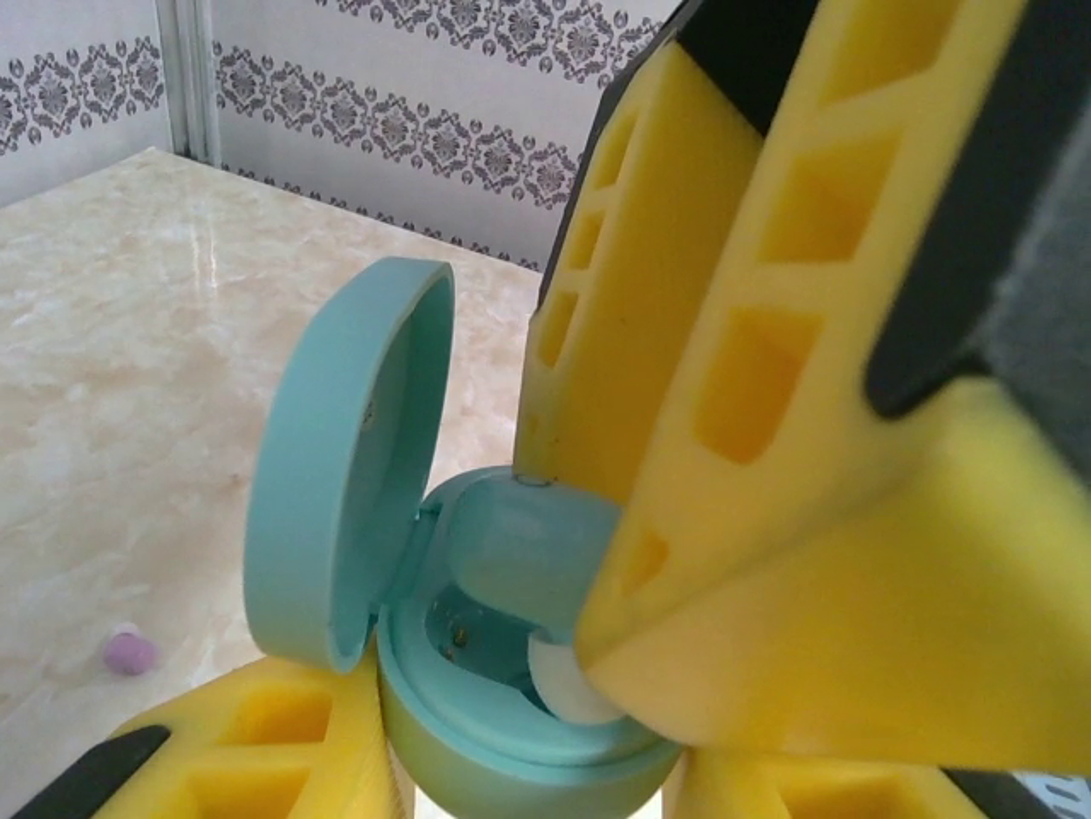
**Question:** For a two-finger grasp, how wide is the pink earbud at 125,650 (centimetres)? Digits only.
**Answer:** 2.3

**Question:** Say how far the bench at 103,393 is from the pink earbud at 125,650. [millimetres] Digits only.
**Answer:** 204

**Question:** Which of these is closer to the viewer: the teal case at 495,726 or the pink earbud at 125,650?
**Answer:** teal case

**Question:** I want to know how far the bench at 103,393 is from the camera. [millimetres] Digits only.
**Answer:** 435

